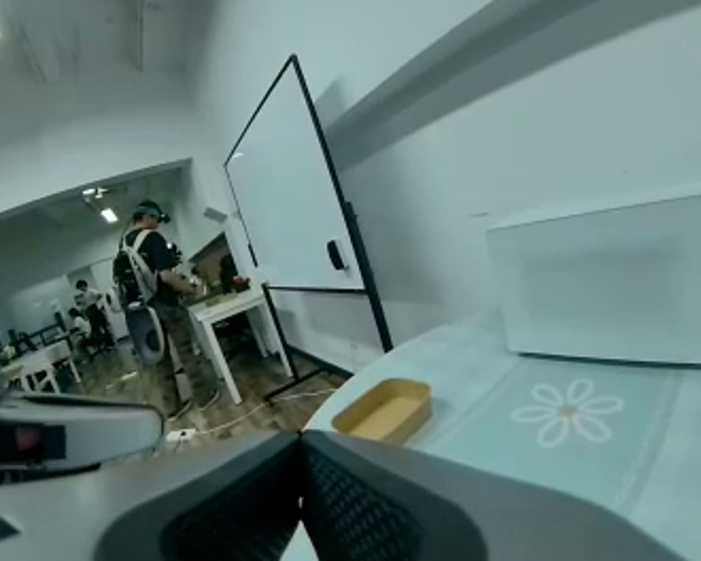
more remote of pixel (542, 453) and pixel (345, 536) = pixel (542, 453)
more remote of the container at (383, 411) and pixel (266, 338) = pixel (266, 338)
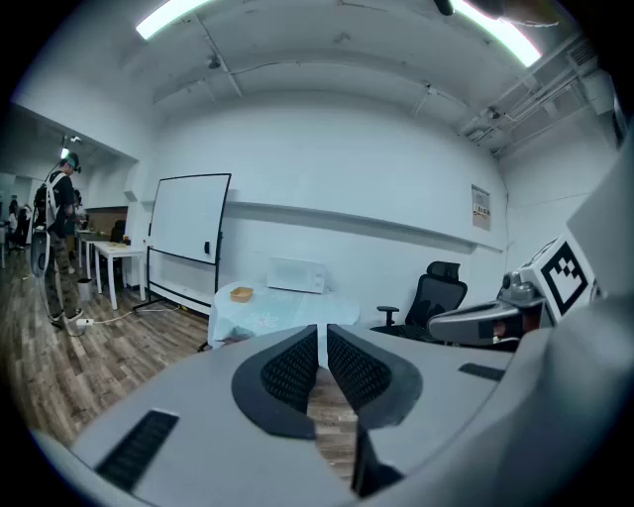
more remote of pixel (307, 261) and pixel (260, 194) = pixel (260, 194)
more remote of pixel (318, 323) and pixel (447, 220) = pixel (447, 220)
